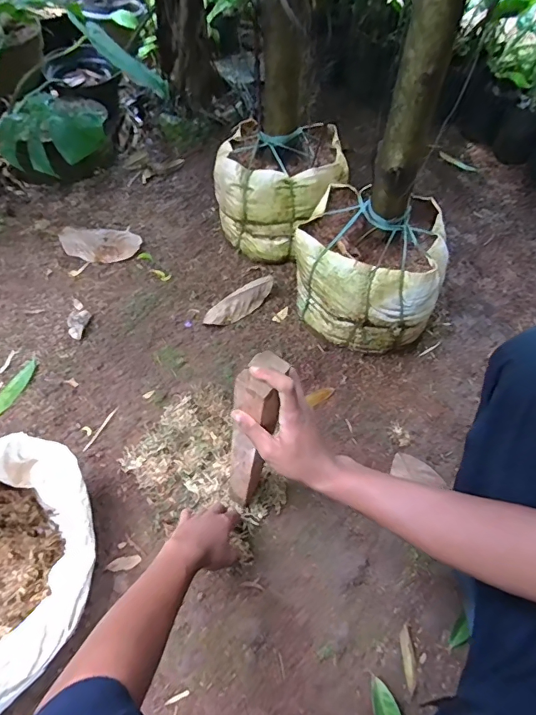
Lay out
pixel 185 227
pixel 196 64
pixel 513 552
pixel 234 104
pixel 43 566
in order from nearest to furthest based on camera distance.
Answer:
pixel 513 552 → pixel 43 566 → pixel 185 227 → pixel 196 64 → pixel 234 104

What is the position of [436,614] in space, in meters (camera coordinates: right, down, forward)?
(0.256, 0.390, 0.675)

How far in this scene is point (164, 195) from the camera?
4.252 ft

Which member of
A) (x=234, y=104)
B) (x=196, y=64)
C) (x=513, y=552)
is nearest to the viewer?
(x=513, y=552)

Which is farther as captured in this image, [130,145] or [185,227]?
[130,145]

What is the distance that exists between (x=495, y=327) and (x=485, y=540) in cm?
73.9

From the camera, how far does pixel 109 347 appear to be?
96.4cm

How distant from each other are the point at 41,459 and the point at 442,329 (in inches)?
33.54

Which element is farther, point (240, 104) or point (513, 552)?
point (240, 104)

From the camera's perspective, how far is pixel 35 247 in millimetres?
1146

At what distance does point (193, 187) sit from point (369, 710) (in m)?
1.285

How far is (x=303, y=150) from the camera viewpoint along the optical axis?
3.407 feet

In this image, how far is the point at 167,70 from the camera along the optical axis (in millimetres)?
1451

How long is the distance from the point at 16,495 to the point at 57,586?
0.665 feet

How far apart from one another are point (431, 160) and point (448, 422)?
39.69 inches

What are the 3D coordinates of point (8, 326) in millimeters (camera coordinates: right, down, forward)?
(-575, -68, 985)

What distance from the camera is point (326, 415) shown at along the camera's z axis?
87.7 cm

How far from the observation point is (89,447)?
824 mm

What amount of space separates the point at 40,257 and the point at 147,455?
637 millimetres

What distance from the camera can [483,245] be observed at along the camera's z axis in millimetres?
1226

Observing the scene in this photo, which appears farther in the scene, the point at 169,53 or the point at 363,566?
the point at 169,53

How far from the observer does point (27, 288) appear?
3.437ft

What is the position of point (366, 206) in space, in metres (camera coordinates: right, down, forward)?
(0.191, -0.292, 0.860)
